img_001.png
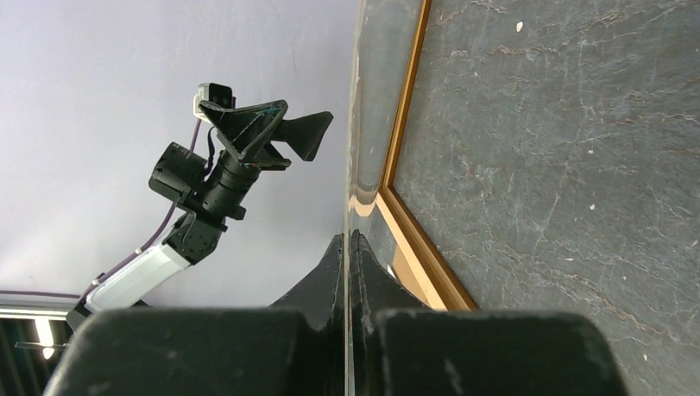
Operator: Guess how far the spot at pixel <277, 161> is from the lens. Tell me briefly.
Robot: About 49.3 cm.
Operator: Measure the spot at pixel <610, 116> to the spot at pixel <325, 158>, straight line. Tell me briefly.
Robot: 71.3 cm
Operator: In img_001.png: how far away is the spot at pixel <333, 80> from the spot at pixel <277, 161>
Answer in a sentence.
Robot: The distance is about 35.0 cm.
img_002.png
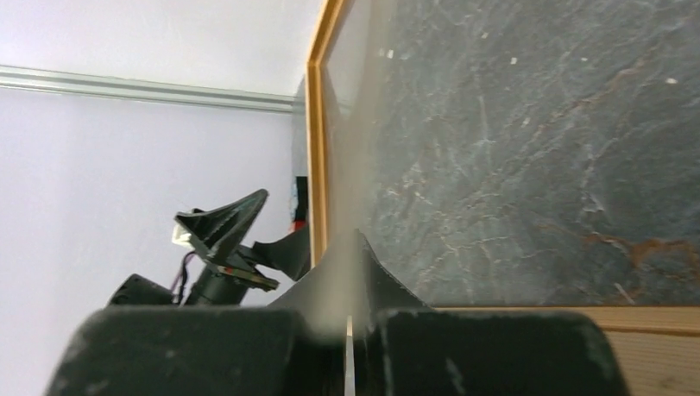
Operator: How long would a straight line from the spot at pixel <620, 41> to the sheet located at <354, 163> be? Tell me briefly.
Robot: Looks like 25.0 cm.
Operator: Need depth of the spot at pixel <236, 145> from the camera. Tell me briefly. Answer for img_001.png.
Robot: About 43.6 cm from the camera.
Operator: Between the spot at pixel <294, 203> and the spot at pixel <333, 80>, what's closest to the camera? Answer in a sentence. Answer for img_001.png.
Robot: It looks like the spot at pixel <333, 80> is nearer.
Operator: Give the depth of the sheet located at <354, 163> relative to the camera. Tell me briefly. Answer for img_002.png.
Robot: Approximately 34.6 cm.
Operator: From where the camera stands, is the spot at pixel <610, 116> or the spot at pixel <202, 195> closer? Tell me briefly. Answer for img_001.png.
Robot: Going with the spot at pixel <610, 116>.
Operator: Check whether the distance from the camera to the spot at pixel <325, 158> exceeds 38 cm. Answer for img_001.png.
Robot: yep
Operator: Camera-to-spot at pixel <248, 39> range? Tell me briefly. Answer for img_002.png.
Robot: Somewhere near 57.6 cm.
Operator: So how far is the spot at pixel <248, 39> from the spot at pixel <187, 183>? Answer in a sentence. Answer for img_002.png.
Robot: It comes to 31.0 cm.
